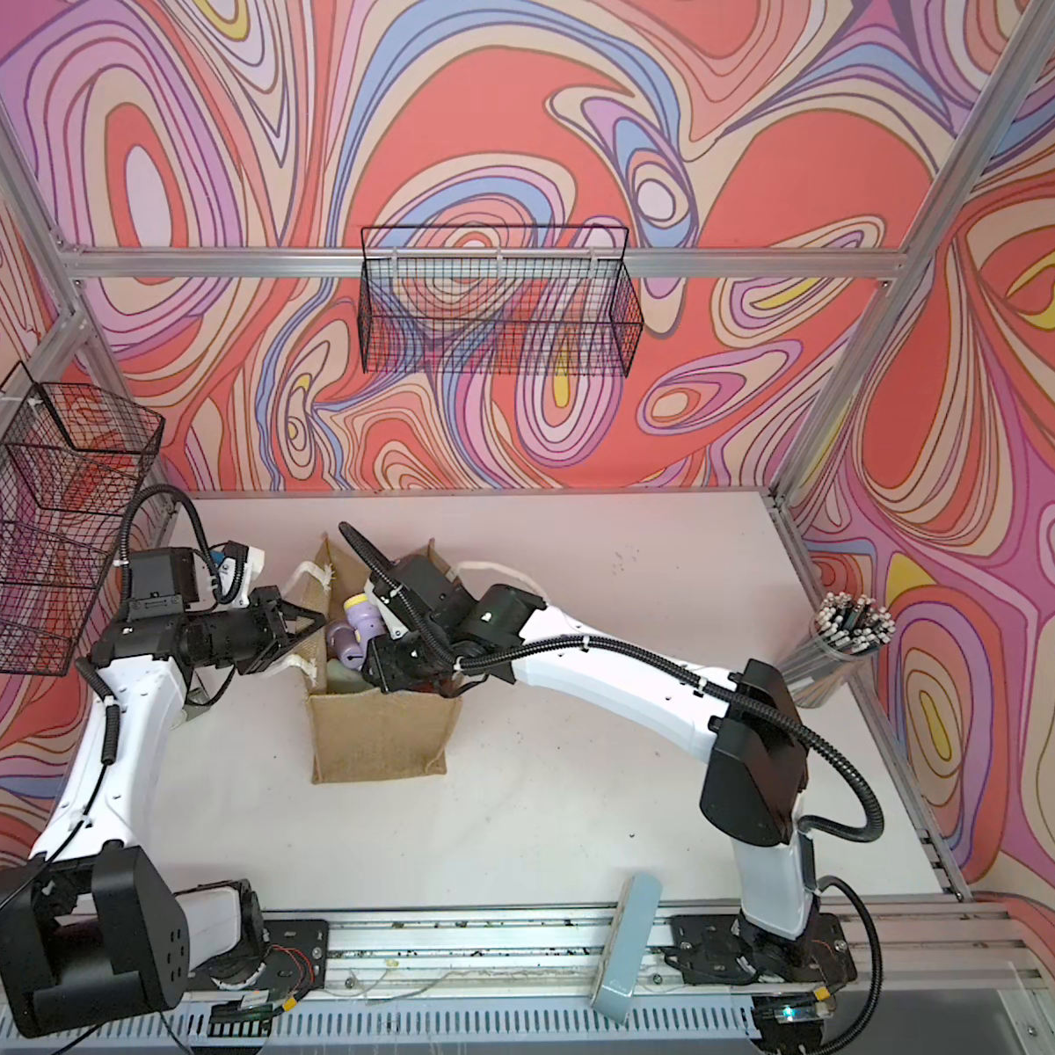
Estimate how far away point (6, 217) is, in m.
0.821
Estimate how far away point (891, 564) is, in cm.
97.1
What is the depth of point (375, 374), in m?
1.074
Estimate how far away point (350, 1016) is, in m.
0.717
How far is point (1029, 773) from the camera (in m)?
0.742
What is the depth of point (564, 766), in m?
0.897
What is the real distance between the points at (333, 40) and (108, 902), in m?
0.883
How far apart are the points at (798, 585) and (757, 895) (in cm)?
63.0
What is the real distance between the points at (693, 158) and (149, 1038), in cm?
123.3
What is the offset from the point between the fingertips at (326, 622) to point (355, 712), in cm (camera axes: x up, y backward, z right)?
-9.5, 6.1, 4.4
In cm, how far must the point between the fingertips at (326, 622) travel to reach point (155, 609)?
21.1
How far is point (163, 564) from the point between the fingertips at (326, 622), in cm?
21.4
